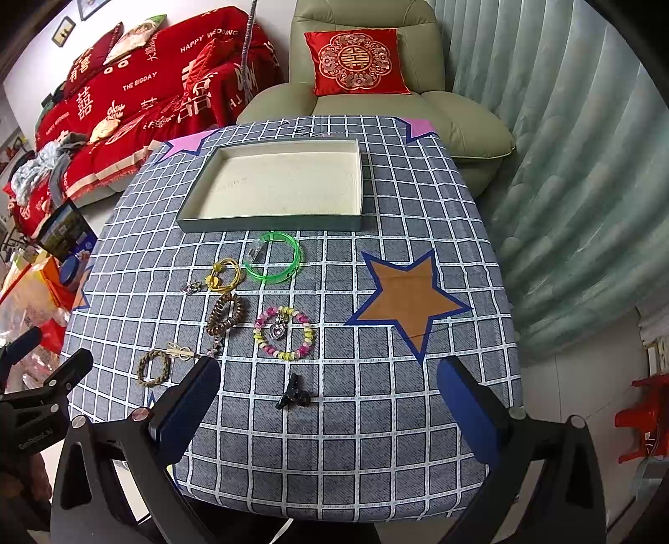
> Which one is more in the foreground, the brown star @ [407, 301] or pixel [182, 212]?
The brown star @ [407, 301].
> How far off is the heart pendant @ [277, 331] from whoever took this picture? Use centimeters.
30cm.
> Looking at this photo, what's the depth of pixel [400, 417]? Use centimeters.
25cm.
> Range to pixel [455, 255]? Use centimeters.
34cm.
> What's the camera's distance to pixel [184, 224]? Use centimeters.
35cm.
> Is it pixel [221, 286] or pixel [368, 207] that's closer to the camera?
Pixel [221, 286].
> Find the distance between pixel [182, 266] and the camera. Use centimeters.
34cm.
